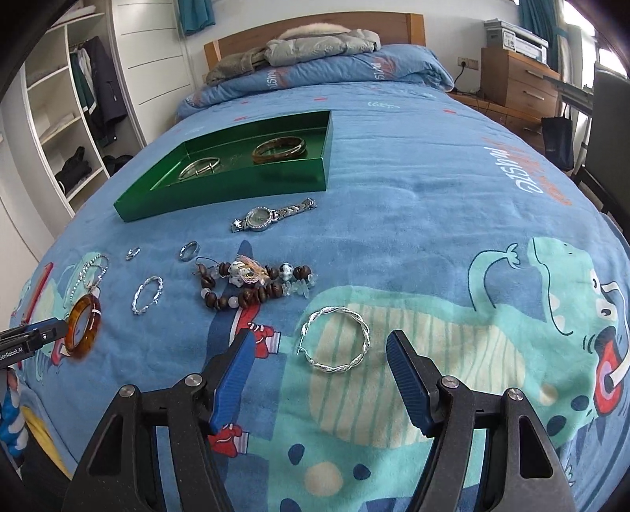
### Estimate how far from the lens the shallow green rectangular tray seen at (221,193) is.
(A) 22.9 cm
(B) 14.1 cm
A

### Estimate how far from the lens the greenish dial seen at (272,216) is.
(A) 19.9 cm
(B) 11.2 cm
A

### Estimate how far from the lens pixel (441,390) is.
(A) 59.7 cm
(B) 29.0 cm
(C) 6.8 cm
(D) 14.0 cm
C

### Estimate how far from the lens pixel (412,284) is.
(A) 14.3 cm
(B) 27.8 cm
A

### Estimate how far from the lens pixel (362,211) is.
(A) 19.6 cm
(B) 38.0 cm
A

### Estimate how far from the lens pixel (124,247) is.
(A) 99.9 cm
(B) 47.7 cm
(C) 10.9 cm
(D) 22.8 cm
D

